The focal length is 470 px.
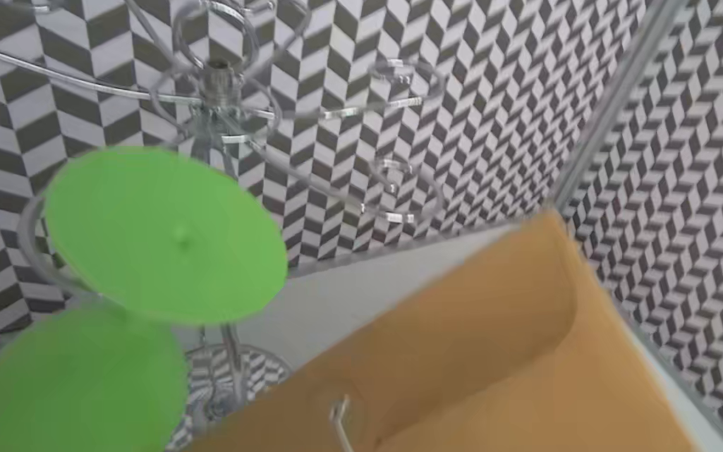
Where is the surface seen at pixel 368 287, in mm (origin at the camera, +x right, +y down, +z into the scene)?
(17, 78, 641)

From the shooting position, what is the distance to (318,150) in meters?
0.549

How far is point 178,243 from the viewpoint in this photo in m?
0.211

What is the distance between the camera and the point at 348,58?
0.488m

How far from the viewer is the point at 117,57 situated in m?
0.426

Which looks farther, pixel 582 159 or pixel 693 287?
pixel 582 159

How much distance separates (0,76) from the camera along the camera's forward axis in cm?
40.7

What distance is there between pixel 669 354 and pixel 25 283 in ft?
2.692

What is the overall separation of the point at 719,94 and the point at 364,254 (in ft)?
1.725

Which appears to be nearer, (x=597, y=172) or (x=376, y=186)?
(x=376, y=186)

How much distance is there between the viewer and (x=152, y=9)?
0.408 meters

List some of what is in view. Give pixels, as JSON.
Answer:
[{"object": "green goblet", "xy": [165, 238]}]

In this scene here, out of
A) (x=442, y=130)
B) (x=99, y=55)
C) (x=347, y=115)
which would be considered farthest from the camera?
(x=442, y=130)

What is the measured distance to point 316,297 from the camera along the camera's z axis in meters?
0.615

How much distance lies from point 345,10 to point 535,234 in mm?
357

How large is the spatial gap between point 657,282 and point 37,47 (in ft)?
2.525

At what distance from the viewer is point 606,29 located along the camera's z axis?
0.602 metres

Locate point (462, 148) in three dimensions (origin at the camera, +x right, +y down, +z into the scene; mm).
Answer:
(145, -99, 643)
